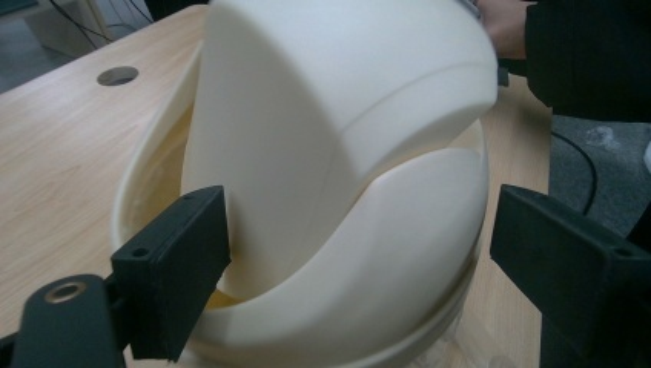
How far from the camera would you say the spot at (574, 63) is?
Around 11.8 in.
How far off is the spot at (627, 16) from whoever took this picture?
Around 10.6 in.
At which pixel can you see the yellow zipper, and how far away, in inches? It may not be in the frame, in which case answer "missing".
missing
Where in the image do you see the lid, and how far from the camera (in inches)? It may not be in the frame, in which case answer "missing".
(361, 115), 3.2 in
